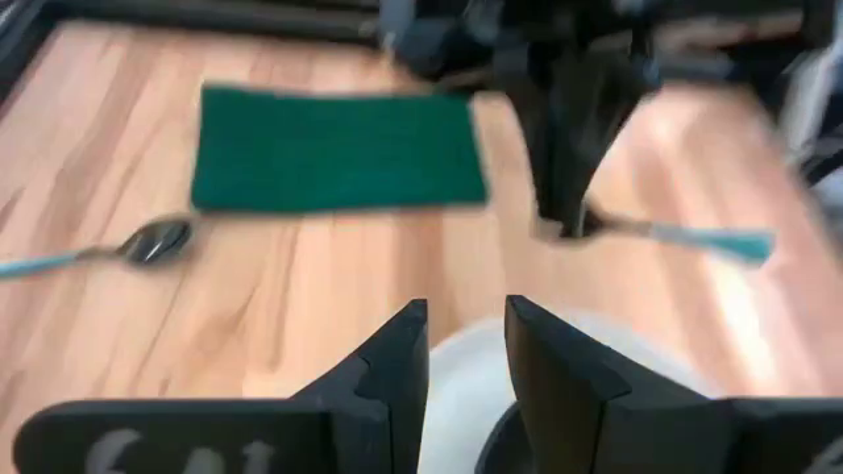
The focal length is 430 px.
object length the dark green napkin	223 millimetres
the spoon seen at 160,238 depth	288 millimetres
